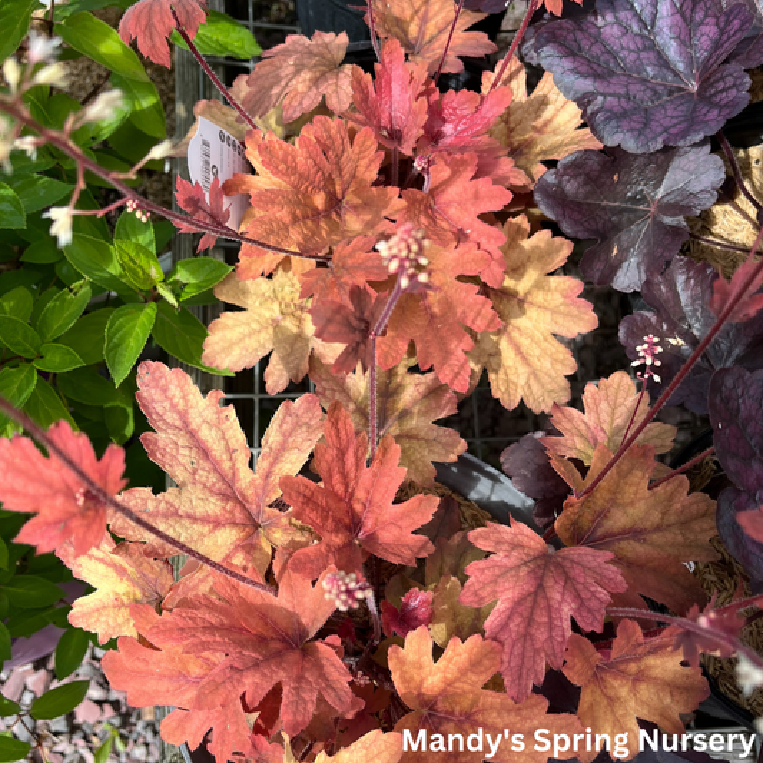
| which nearer the purple leaf located at [630, 206] or the spot at [338, 533] | the spot at [338, 533] |
| Euclidean the peach-colored leaf located at [534, 321]–the green leaf located at [222, 37] | 9.6 inches |
| camera depth of the green leaf located at [222, 37] | 21.7 inches |
| deeper object, the hairy flower stem located at [372, 368] vs the plant tag located at [218, 163] | the plant tag |
| est. distance the plant tag located at [218, 163] to the orange lobed leaf located at [215, 474] | 6.4 inches |
